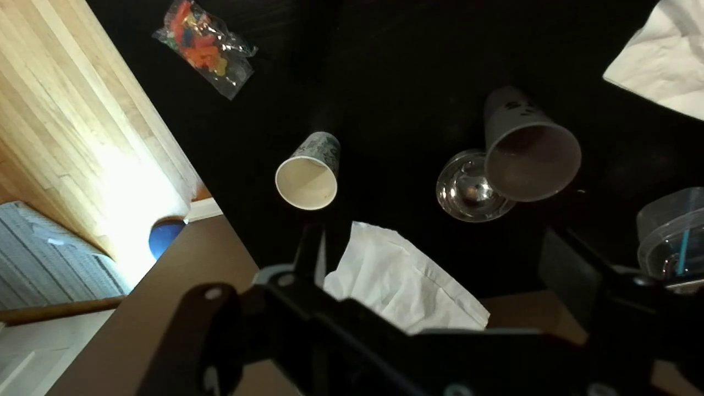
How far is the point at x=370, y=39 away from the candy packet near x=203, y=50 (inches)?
9.4
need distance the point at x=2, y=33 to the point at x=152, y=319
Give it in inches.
45.8
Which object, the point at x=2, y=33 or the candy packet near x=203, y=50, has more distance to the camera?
point at x=2, y=33
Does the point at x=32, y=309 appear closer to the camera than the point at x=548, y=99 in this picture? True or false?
false
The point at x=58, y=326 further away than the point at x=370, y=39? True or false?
true
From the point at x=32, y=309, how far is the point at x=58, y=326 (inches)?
9.0
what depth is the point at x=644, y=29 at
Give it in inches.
19.7
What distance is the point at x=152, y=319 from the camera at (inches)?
45.6
